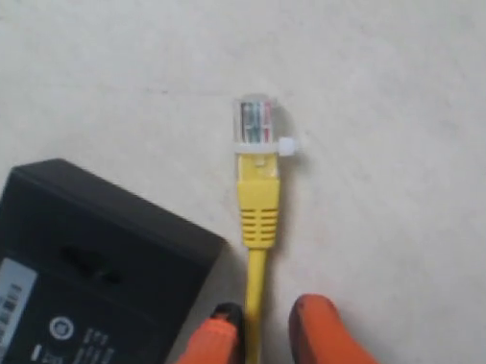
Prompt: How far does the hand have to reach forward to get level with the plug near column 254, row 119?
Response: 0.018 m or so.

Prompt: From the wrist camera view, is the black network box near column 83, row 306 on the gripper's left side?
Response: Yes

